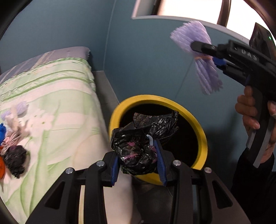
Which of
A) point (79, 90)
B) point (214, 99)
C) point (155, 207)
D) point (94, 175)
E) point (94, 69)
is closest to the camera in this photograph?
point (94, 175)

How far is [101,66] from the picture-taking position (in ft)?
5.09

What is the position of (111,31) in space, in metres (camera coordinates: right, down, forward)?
(-0.353, -1.141, 1.048)

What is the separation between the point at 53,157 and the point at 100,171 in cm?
18.2

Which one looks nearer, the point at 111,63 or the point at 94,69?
the point at 111,63

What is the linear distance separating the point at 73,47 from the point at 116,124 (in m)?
1.56

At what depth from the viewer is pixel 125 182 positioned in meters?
0.21

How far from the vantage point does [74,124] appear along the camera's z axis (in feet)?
0.76

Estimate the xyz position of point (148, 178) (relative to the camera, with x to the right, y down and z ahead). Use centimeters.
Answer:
(1.8, 10.9, 16.5)

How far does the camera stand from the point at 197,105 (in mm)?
356

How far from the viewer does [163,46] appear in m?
0.43

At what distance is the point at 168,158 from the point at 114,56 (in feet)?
4.07

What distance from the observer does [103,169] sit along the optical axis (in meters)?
0.07

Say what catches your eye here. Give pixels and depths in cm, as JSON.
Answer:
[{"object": "loose black liner", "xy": [160, 122], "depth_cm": 14.1}, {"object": "crumpled black plastic bag wad", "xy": [136, 150], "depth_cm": 10.2}, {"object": "yellow-rimmed bin", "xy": [200, 130], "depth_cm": 28.3}]

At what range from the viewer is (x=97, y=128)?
0.28 metres

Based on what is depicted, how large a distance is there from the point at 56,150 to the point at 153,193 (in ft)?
2.16

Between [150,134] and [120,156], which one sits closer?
[120,156]

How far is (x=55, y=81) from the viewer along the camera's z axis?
33.1cm
